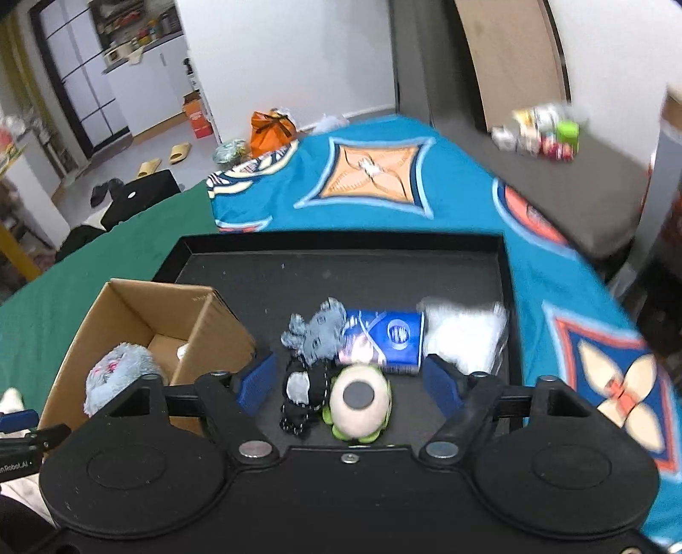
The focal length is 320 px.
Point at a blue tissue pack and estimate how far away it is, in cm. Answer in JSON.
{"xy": [387, 341], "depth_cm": 25.8}
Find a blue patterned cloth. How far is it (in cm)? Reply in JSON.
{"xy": [389, 171], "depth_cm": 44.3}
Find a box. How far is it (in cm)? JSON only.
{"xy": [192, 110], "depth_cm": 159.4}
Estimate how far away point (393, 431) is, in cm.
23.1
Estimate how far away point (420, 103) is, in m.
1.283
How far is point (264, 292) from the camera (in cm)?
34.4
